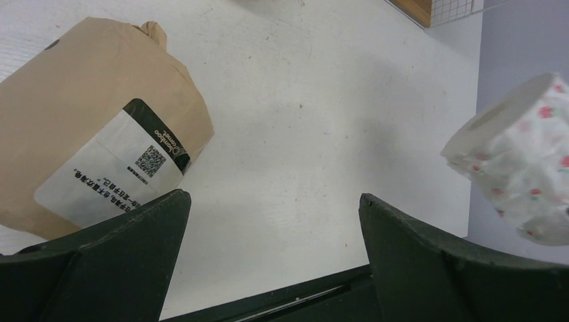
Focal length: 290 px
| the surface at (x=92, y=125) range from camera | 14.3 centimetres |
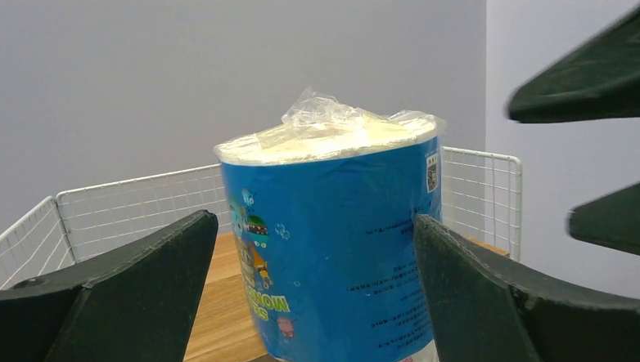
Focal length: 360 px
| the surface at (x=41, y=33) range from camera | 35.3 centimetres |
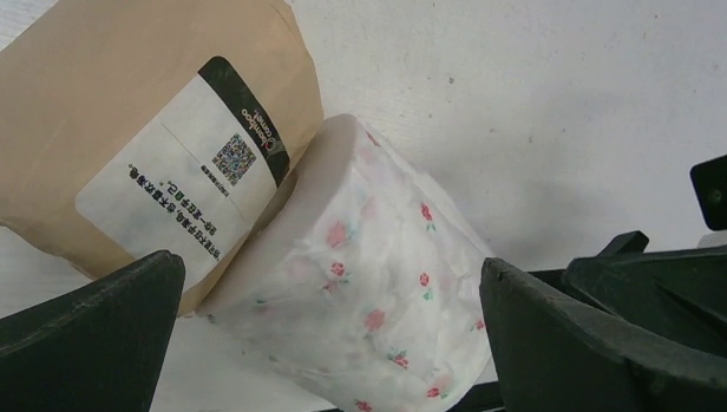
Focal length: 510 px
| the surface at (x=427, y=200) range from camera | 22.7 centimetres |
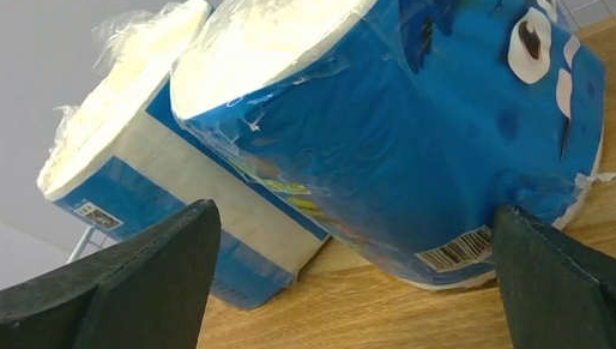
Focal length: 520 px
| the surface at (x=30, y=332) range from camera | 6.9 centimetres |
